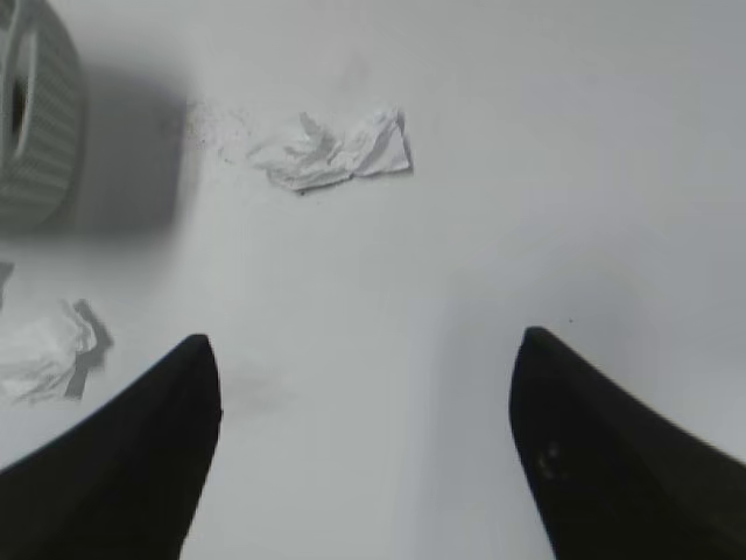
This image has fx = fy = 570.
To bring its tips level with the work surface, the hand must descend 0.28m.
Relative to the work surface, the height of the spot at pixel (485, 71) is 0.00m.
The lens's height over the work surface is 0.40m.
